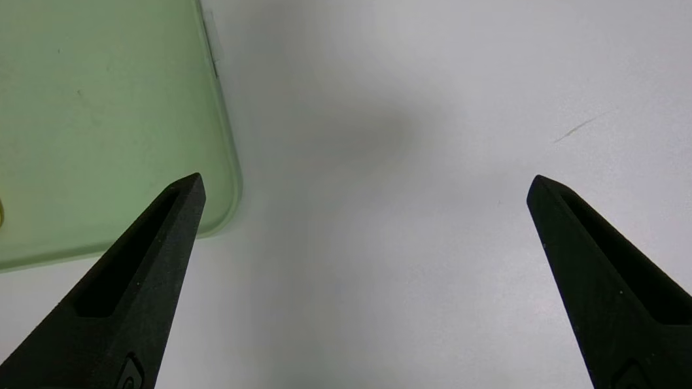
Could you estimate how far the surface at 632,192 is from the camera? 23.6 cm.
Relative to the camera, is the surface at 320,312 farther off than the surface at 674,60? Yes.
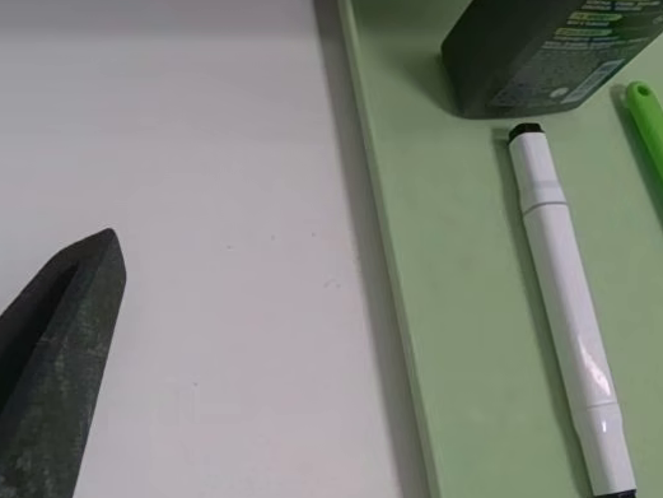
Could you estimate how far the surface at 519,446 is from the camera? 29.3 cm.
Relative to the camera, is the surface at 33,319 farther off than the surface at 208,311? No.
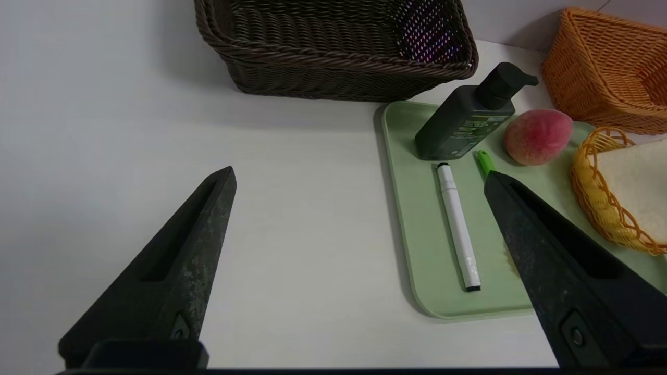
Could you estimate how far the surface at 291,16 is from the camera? 45.4 cm.
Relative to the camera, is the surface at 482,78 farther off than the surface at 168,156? Yes.
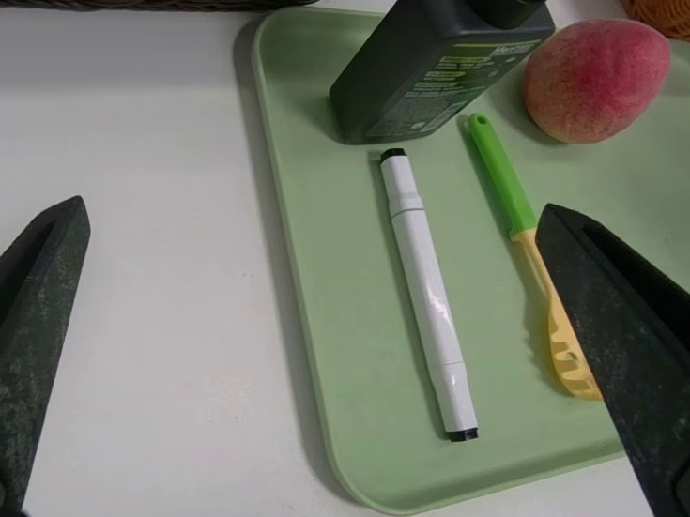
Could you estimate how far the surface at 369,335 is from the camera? 30.7 cm.
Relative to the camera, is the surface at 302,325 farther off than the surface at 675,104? No.
